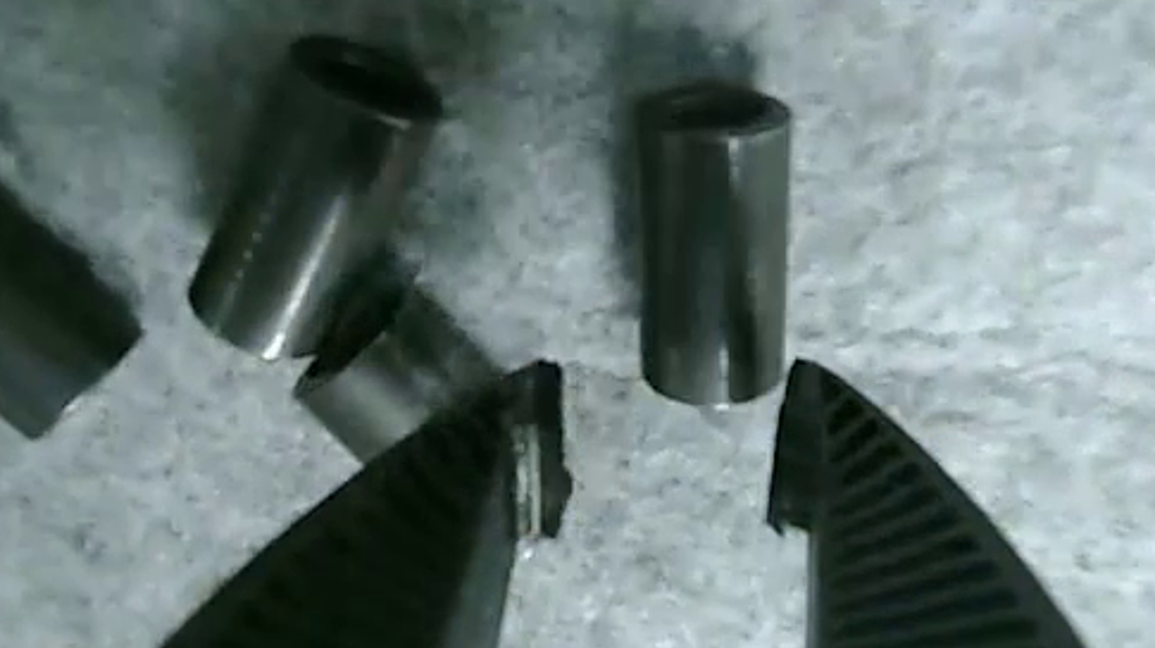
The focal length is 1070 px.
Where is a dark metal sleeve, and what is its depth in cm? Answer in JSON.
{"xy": [346, 122], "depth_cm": 11.2}
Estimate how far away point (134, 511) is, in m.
0.148
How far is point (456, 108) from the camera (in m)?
0.127
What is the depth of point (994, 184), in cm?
13.0
